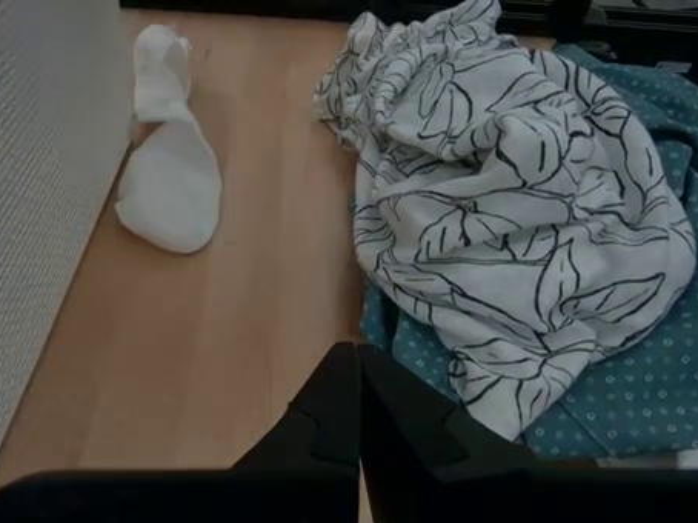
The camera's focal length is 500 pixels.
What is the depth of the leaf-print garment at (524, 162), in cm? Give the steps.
True span ≈ 14.8 cm
Endpoints: (370, 278), (616, 94)
Span in the image = √((616 − 370)² + (278 − 94)²) = 307 px
Distance from the camera = focal length × true span / span in the image = 500 × 14.8 / 307 = 24.1 cm
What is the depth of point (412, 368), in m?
0.239
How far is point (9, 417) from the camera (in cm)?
21.7
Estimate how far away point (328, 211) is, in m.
0.320
